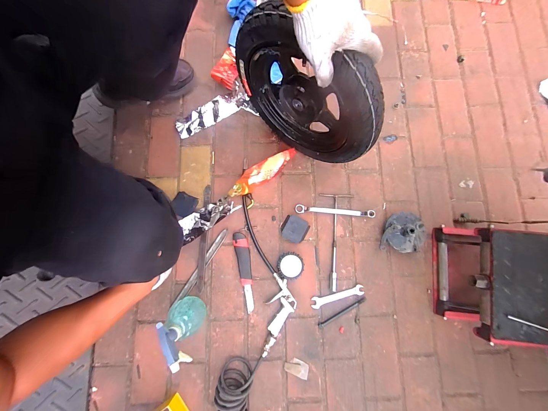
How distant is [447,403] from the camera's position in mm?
604

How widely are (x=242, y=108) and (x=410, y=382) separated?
882mm

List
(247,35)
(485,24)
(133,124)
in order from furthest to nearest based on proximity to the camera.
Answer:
1. (485,24)
2. (133,124)
3. (247,35)

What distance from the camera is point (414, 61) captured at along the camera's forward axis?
30.33 inches

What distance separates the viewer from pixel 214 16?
79.0 centimetres

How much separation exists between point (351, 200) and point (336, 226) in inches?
3.52

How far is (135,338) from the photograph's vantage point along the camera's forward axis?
2.022ft

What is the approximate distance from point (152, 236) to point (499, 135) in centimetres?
98.2

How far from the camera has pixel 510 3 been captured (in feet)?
2.66

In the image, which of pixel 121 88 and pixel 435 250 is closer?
pixel 121 88

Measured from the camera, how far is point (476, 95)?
2.451ft

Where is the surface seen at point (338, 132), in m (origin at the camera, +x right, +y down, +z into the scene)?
(0.149, -0.168, 0.545)

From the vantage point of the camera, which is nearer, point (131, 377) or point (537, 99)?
point (131, 377)

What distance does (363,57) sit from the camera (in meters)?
0.36

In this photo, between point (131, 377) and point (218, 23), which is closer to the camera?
point (131, 377)

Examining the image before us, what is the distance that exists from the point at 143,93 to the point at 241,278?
53.7 centimetres

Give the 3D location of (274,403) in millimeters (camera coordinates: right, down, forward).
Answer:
(2, 498, 593)

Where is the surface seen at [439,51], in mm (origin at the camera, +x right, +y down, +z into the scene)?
(546, -509, 778)

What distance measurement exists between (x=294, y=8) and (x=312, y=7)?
0.074 feet

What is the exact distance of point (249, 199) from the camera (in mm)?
674

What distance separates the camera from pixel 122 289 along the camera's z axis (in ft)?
1.36

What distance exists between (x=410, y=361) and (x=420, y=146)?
599 mm

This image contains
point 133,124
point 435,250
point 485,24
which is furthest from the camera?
point 485,24
